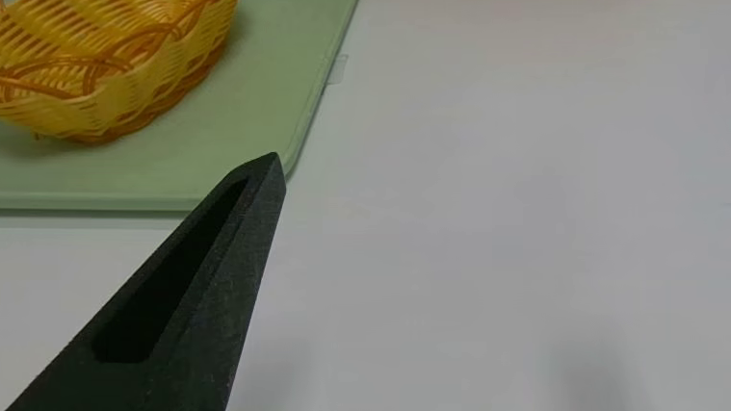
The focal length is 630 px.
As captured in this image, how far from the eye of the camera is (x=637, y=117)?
0.954 feet

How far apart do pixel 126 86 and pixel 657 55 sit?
0.273 m

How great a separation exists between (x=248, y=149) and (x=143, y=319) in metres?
0.228

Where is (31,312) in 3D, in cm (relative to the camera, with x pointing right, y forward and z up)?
(-12.3, 25.6, -4.0)

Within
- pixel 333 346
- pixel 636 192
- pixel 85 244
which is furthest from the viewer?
pixel 85 244

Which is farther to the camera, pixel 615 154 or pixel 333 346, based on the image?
pixel 615 154

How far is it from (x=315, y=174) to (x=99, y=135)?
0.109 meters

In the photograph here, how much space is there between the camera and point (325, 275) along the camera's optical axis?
24.8 cm

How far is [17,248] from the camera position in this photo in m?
0.284

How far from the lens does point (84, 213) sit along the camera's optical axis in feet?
0.966

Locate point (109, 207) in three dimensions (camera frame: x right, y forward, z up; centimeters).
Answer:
(-10.9, 29.1, -0.1)

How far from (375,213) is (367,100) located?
85 mm

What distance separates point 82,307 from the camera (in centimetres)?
25.4

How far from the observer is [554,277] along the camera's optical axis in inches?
9.03

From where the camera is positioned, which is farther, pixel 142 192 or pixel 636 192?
pixel 142 192

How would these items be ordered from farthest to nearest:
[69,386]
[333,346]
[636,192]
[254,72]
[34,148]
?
1. [254,72]
2. [34,148]
3. [636,192]
4. [333,346]
5. [69,386]

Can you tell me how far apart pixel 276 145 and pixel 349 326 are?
11.4 centimetres

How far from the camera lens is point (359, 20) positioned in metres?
0.398

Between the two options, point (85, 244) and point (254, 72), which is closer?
point (85, 244)

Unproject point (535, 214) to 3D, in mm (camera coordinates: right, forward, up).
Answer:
(71, 254, -4)

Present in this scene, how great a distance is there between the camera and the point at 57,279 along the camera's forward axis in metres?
0.267

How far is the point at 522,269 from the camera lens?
23.5 centimetres

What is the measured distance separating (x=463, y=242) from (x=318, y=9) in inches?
8.84
